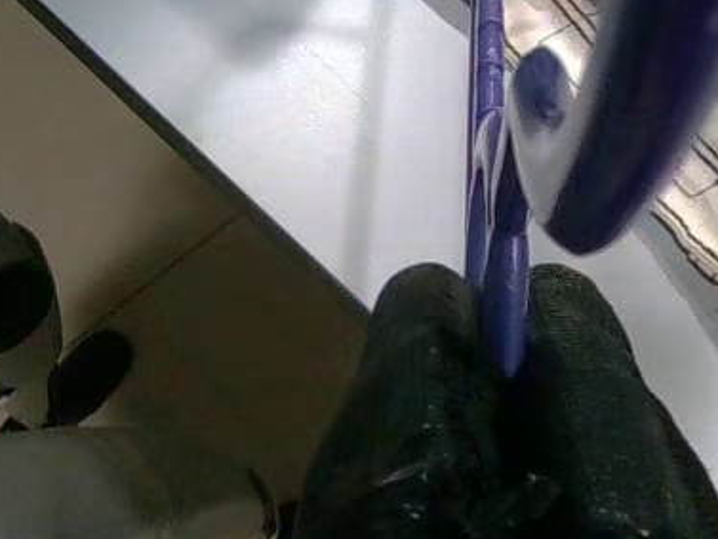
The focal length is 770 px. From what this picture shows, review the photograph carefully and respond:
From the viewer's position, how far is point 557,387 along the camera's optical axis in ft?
0.22

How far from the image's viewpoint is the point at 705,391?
20.3 centimetres

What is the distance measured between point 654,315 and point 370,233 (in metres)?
0.09

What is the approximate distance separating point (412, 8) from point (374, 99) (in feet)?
0.13

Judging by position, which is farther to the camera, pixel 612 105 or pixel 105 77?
pixel 105 77

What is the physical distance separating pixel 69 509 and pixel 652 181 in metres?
0.39

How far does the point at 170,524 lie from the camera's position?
1.474 feet

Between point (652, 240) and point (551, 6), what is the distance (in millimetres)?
86

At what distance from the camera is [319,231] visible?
8.96 inches

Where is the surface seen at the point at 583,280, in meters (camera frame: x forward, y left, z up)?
(0.084, -0.025, -0.001)

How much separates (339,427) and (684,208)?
0.18m

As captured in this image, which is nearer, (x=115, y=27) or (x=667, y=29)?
(x=667, y=29)

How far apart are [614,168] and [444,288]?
0.084 feet

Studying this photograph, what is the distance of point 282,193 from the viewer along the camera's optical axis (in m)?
0.23

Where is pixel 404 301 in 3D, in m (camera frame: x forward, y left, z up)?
(0.078, -0.005, -0.003)

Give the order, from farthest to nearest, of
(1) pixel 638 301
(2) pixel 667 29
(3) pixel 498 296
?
(1) pixel 638 301
(3) pixel 498 296
(2) pixel 667 29

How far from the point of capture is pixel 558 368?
69 millimetres

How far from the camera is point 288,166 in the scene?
23.7cm

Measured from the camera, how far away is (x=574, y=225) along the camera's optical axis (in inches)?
2.37

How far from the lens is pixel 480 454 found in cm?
6.3

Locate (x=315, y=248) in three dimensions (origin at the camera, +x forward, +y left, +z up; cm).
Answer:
(22.5, 1.2, 0.6)

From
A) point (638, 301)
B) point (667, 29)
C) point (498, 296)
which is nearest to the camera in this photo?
point (667, 29)

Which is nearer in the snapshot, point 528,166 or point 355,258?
point 528,166
